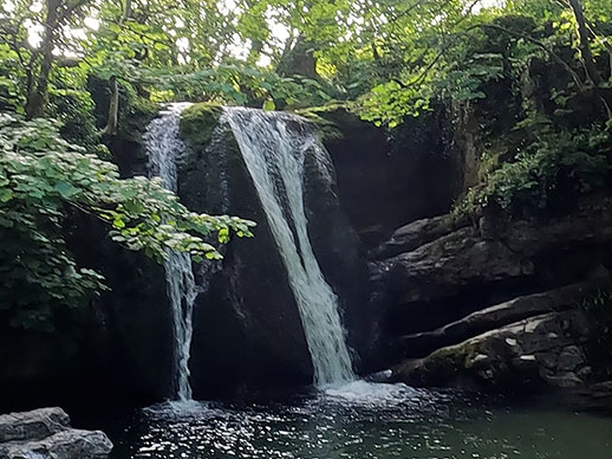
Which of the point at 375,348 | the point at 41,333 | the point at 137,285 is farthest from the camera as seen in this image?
the point at 375,348

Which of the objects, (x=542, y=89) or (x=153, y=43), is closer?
(x=153, y=43)

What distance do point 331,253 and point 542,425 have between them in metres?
7.53

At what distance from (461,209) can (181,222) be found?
8.30 m

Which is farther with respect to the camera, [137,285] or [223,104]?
[223,104]

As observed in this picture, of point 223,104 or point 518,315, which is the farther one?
point 223,104

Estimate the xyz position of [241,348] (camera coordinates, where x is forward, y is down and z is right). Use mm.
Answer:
(13864, 2461, -1301)

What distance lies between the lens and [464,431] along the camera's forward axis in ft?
31.7

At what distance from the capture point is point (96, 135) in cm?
1297

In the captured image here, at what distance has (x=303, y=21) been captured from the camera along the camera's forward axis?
1161 cm

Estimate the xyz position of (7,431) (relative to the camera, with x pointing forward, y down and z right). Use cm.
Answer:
(803, 236, -344)

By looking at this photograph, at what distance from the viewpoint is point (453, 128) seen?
56.0ft

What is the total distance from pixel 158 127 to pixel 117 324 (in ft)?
15.8

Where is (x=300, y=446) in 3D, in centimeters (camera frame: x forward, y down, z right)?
(920, 304, -7)

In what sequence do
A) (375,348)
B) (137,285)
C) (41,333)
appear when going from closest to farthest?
1. (41,333)
2. (137,285)
3. (375,348)

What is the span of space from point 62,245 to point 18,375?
2048 mm

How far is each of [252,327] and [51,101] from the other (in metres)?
5.49

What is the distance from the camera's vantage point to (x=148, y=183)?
7.97 metres

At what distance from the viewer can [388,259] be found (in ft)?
53.3

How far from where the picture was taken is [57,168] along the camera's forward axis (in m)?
7.38

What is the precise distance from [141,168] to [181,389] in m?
4.66

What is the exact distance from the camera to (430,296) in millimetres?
15163

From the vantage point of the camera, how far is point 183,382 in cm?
1309
